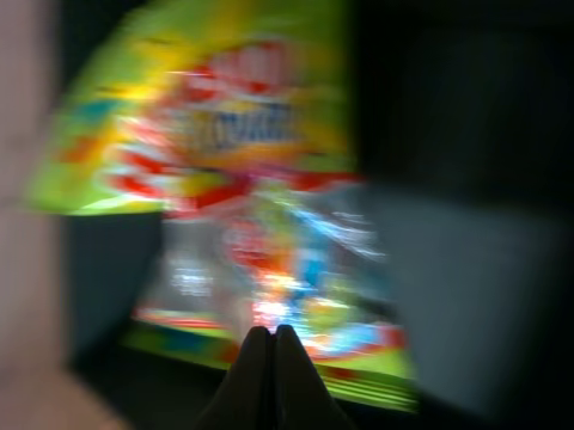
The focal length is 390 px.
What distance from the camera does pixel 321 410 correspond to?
57 millimetres

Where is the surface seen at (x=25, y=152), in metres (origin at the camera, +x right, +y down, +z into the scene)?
(-0.221, -0.053, 0.314)

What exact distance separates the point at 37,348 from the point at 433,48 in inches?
17.60

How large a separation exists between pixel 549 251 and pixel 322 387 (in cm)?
10.3

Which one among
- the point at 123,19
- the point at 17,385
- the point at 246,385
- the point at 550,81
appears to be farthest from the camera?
the point at 17,385

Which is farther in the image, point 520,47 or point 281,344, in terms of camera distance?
point 520,47

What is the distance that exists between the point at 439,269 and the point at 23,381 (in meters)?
0.50

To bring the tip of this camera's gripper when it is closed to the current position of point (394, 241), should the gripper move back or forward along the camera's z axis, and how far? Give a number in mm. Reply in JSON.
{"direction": "forward", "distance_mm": 59}

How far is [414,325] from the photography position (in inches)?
6.18

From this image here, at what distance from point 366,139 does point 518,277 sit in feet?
0.23

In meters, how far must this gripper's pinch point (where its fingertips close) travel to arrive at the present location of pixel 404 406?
0.10

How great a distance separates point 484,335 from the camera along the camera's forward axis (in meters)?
0.14

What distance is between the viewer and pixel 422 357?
0.16 metres

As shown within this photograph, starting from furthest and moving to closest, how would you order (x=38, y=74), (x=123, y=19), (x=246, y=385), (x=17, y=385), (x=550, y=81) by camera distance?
(x=17, y=385), (x=38, y=74), (x=123, y=19), (x=550, y=81), (x=246, y=385)

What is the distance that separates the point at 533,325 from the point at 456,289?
2.6cm

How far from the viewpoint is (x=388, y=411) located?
162 mm

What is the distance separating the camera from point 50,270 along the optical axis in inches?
13.17

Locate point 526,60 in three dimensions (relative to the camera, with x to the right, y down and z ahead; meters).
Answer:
(0.073, -0.047, 0.121)

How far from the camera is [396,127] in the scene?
0.476 ft

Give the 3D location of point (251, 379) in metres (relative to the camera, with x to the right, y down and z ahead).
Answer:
(-0.006, 0.028, 0.066)

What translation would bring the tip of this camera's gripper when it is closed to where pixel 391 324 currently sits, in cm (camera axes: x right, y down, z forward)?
(4.7, 1.0, 6.5)

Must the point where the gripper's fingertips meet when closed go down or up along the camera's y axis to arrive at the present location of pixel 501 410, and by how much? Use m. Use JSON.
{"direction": "down", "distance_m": 0.038}

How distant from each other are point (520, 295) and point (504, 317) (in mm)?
10

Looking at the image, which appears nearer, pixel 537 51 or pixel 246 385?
pixel 246 385

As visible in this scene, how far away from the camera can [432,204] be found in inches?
5.69

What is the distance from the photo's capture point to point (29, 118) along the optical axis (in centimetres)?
30.0
